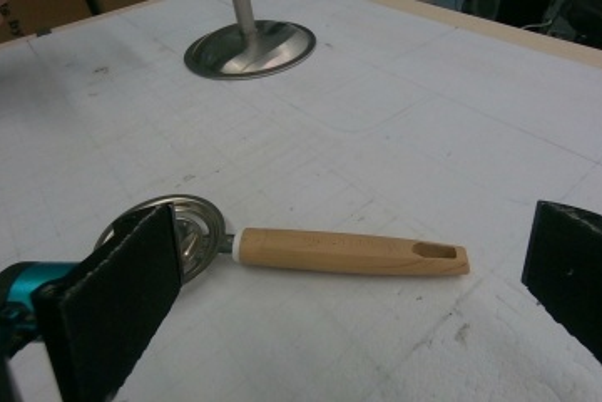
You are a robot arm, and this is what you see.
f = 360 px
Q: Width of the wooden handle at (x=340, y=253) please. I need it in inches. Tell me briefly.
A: In reality, the wooden handle at (x=340, y=253) is 0.7 in wide.
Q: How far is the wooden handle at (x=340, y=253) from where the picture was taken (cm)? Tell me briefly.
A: The wooden handle at (x=340, y=253) sits 18.6 cm from the camera.
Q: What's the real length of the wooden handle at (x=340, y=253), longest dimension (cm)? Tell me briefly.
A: The real-world length of the wooden handle at (x=340, y=253) comes to approximately 11.8 cm.
